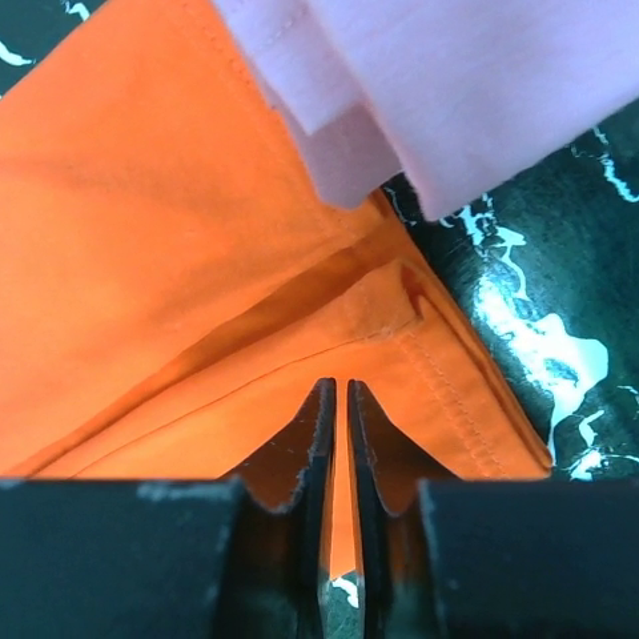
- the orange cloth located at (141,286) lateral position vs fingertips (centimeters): 7.2 left
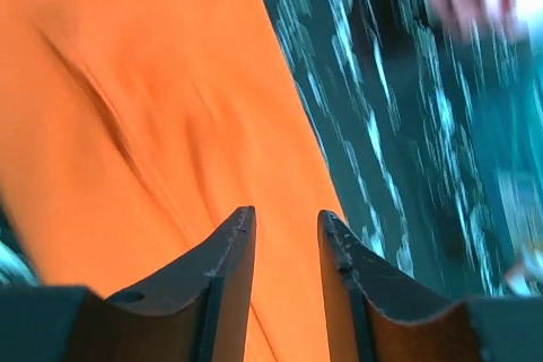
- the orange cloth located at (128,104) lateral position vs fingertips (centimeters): 10.1 left
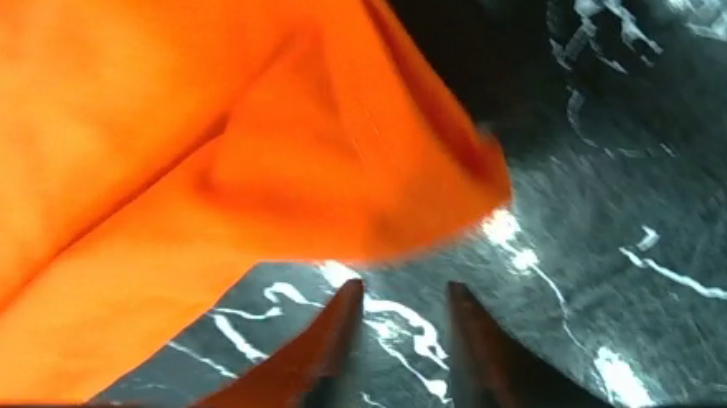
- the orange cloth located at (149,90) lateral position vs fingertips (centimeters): 6.8 left
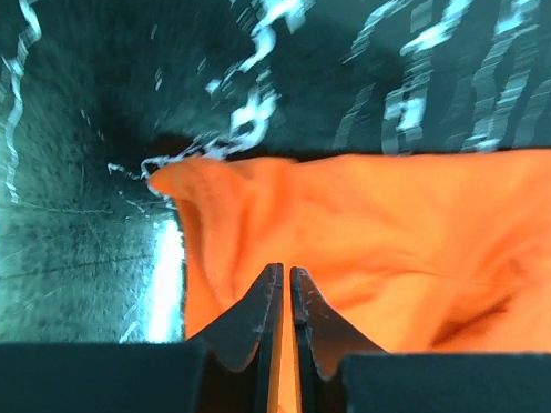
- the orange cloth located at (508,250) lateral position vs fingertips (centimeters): 15.1 right
